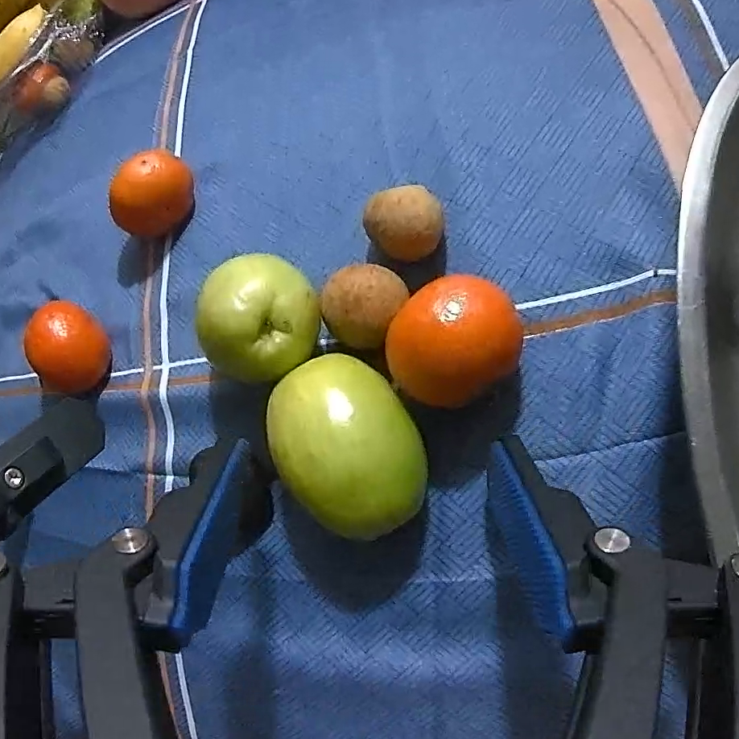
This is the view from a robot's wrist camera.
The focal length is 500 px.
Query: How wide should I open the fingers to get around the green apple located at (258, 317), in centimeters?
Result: around 3.7 cm
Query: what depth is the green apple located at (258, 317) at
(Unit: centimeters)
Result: around 12.9 cm
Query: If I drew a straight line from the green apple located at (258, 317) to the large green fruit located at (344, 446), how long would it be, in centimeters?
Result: around 4.1 cm
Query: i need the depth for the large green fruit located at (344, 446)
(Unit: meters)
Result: around 0.117 m
